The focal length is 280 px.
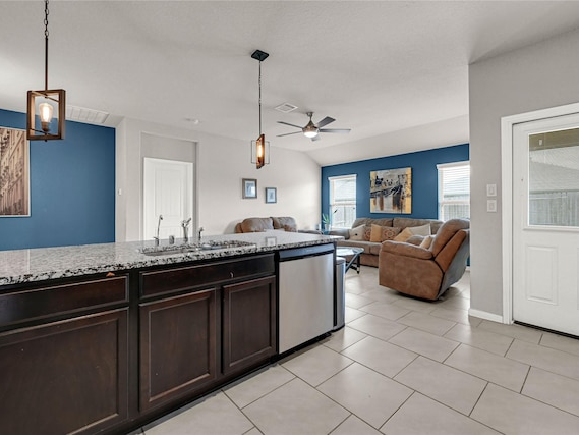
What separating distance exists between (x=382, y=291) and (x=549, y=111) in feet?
9.19

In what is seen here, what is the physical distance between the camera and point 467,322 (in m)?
3.02

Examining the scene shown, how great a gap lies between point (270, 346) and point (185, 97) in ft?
12.1

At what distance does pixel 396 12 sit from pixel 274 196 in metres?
5.44

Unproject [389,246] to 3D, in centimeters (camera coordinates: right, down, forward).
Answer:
(142, 41, 403)

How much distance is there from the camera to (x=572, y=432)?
151cm

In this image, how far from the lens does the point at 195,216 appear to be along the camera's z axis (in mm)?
6105

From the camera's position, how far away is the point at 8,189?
4582 millimetres

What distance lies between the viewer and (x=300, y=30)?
8.49ft

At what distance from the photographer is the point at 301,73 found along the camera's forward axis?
3.42 metres

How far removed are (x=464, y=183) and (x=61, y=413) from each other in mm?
6726

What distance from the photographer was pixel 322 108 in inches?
183

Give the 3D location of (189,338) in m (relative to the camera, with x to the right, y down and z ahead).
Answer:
(-0.61, 0.75, 1.76)

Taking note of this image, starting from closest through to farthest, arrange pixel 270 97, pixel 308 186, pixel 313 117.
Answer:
1. pixel 270 97
2. pixel 313 117
3. pixel 308 186

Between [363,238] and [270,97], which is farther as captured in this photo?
[363,238]

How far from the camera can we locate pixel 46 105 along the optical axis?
1.95 meters

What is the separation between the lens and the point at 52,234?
4997mm

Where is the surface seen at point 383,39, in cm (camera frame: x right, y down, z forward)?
(90, -171, 271)

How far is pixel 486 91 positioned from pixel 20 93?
19.5 ft

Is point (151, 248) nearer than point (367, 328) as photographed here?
Yes

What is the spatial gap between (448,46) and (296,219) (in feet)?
18.9

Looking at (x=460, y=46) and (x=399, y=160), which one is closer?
(x=460, y=46)

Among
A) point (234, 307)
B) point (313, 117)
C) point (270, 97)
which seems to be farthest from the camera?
point (313, 117)
